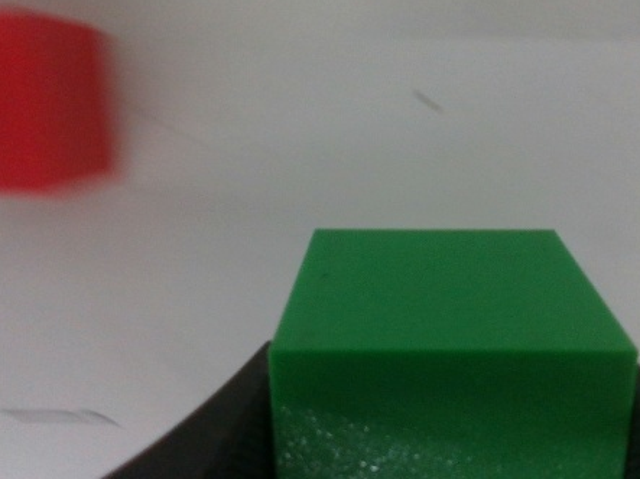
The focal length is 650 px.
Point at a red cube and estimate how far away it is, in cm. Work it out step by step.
Pixel: (23, 100)
Endpoints: (30, 10), (30, 194)
Apparent span = 194 − 10 = 184 px
Real span ≈ 4.7 cm
Distance from the camera = focal length × real span / apparent span = 650 × 4.7 / 184 = 16.6 cm
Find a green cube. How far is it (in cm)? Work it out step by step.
Pixel: (451, 349)
Endpoints: (269, 354), (637, 354)
Apparent span = 637 − 269 = 368 px
Real span ≈ 5.8 cm
Distance from the camera = focal length × real span / apparent span = 650 × 5.8 / 368 = 10.2 cm
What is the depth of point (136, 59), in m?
0.232
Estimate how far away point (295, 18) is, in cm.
23.2
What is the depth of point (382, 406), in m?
0.101
